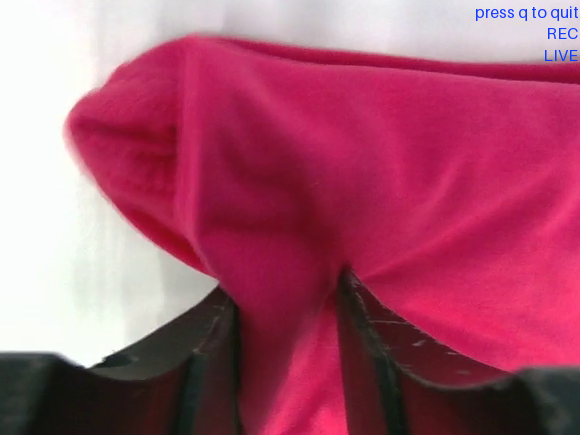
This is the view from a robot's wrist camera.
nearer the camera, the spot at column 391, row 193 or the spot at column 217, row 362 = the spot at column 217, row 362
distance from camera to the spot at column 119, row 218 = 13.4 cm
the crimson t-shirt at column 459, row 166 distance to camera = 13.2 cm
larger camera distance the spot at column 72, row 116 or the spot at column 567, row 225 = the spot at column 567, row 225
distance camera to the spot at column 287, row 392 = 15.0 cm
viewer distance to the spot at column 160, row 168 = 12.2 cm
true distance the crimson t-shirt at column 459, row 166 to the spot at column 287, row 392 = 9.5 cm
